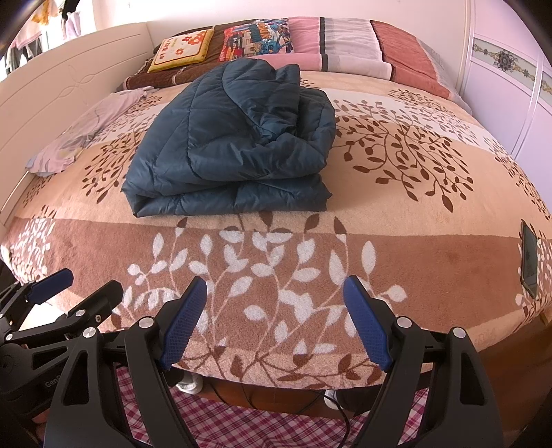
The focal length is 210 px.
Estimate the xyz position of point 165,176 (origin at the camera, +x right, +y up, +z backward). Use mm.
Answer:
(-121, 55, -214)

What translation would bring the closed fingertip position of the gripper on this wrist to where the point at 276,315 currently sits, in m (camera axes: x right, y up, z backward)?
(0.002, -0.052, -0.070)

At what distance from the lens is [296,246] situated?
0.239m

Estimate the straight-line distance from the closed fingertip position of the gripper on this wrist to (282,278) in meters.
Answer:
0.093

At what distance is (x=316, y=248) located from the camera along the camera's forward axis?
236 millimetres

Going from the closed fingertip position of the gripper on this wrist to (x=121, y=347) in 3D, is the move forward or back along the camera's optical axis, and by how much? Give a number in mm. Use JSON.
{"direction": "back", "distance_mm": 70}

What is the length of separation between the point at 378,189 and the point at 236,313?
0.256 meters

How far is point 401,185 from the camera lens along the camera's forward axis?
0.290 m

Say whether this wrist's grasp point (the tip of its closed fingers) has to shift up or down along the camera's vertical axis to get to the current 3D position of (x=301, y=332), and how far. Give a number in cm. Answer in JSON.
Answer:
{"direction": "down", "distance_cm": 6.6}

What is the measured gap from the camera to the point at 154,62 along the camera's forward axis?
0.831 meters

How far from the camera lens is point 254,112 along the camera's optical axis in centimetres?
23.4

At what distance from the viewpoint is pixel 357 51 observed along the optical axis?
778 millimetres

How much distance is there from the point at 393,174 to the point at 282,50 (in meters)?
0.939

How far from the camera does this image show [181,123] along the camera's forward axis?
227 mm

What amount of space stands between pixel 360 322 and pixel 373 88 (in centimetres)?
84.1

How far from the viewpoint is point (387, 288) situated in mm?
202

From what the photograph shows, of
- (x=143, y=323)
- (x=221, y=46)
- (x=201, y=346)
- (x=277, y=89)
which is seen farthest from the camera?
(x=221, y=46)

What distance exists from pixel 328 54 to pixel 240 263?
1.040 m

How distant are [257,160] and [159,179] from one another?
0.119 m

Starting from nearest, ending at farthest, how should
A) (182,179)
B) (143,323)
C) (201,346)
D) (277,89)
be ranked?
1. (143,323)
2. (201,346)
3. (182,179)
4. (277,89)

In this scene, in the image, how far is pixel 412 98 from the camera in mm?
595

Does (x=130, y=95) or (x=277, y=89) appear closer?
(x=277, y=89)

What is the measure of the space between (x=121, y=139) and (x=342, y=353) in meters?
0.730

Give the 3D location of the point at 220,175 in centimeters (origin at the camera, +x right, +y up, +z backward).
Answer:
(-5.2, 5.1, -20.3)

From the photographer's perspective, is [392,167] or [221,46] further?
[221,46]

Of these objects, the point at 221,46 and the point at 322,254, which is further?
the point at 221,46

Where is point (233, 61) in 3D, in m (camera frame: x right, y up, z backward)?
(-0.070, 0.285, -0.285)
